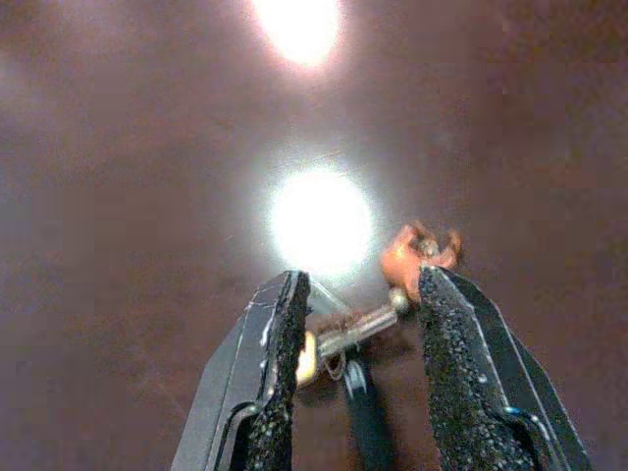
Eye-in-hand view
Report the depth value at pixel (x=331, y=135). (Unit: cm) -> 18.0 cm
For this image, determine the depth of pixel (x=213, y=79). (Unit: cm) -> 21.9 cm
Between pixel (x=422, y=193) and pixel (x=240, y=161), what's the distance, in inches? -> 3.4 in
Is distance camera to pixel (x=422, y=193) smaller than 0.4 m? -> yes
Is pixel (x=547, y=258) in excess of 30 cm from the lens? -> no
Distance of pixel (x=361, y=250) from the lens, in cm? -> 15.1 cm
